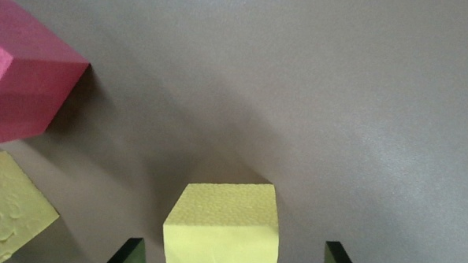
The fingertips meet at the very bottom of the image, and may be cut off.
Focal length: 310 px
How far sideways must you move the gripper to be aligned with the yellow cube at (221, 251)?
0.5 cm left
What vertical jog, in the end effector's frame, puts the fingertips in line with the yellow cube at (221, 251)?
1.1 cm up
